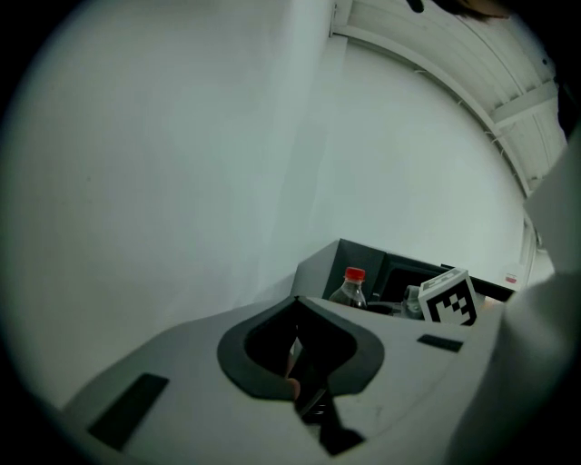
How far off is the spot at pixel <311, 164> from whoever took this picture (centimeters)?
57.3 centimeters
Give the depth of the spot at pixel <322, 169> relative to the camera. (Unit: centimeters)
61.9 centimeters
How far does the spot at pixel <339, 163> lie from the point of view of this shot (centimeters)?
61.6 centimeters
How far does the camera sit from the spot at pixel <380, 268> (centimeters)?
29.7 centimeters
